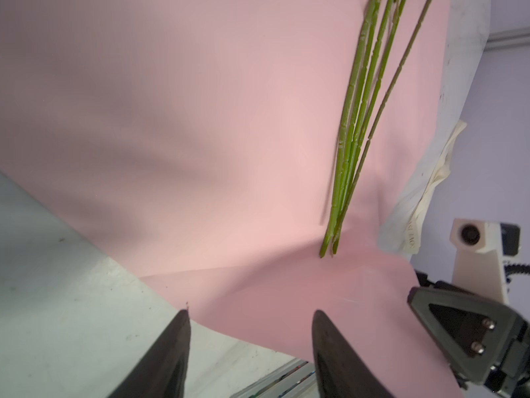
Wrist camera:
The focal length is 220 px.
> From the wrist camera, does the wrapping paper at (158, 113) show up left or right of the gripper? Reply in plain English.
The side of the gripper that the wrapping paper at (158, 113) is on is the left.
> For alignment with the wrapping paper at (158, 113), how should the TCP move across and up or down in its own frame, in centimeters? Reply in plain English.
To center the wrapping paper at (158, 113) on the tool axis, the gripper moves 4.6 centimeters left and 7.2 centimeters up.
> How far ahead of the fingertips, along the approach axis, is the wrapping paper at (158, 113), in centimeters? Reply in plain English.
Depth-wise, along the approach, the wrapping paper at (158, 113) lies in front of the fingers by 5.5 centimeters.
